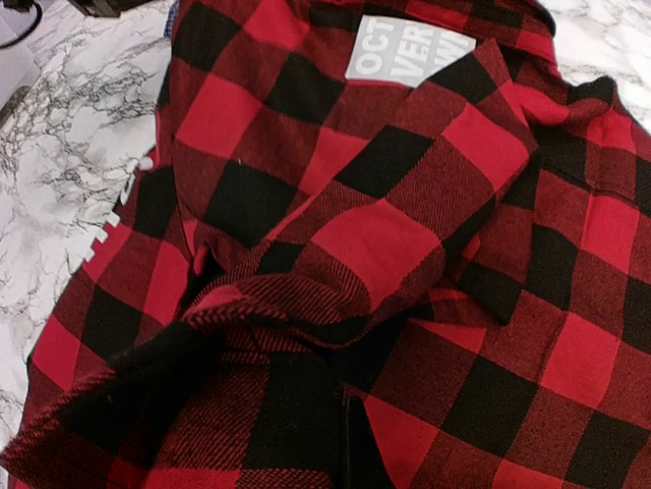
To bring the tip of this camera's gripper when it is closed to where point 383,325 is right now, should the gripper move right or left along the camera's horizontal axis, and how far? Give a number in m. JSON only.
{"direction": "right", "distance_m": 0.031}

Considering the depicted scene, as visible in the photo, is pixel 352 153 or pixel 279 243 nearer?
pixel 279 243

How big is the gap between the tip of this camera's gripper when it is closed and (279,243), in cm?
6.1

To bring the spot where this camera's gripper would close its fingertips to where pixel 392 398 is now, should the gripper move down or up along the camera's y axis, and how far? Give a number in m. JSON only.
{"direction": "down", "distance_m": 0.021}

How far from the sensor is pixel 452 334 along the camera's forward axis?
154 millimetres

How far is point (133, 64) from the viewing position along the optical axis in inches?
11.19

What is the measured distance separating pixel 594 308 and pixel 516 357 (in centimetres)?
5.5

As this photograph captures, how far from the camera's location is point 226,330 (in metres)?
0.08

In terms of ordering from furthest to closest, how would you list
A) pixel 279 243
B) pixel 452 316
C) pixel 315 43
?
1. pixel 315 43
2. pixel 452 316
3. pixel 279 243

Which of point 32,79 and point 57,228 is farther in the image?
point 32,79

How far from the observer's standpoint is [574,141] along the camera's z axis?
17.1 centimetres

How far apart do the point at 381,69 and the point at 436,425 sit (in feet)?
0.60

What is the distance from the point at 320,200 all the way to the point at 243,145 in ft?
0.20

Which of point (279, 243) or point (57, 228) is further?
point (57, 228)

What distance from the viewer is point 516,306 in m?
0.15

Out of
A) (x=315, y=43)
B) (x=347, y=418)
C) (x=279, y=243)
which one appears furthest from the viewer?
(x=315, y=43)

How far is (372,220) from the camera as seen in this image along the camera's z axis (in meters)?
0.12

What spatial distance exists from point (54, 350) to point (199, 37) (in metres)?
0.21

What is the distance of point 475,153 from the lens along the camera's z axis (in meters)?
0.14

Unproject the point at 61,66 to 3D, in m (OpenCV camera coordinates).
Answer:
(-0.331, -0.226, 0.330)

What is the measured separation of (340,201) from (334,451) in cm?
9.0

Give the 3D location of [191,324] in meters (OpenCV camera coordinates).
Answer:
(-0.027, 0.018, 0.071)

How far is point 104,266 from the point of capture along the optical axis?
0.604ft

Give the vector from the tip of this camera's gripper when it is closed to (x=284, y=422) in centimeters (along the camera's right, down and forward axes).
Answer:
(-0.8, -1.3, -2.4)

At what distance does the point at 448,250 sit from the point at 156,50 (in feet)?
1.06

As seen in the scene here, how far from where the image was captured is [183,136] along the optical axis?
173 millimetres

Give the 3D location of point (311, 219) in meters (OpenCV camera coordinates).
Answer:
(-0.002, -0.008, 0.129)
